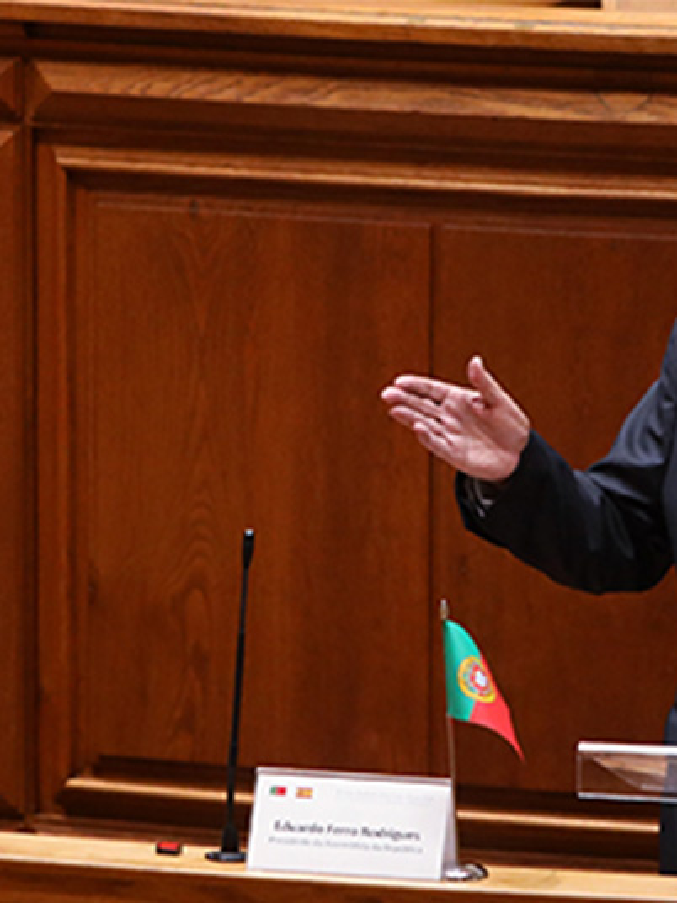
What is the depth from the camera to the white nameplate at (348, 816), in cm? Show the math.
Opposite edges: (249, 820), (453, 835)
True span across the view ≈ 27.2 cm
Span in the image = √((453 - 249)² + (835 - 820)²) = 205 px
Focal length ≈ 13820 px
Distance = focal length × true span / span in the image = 13820 × 27.2 / 205 = 1833.7 cm
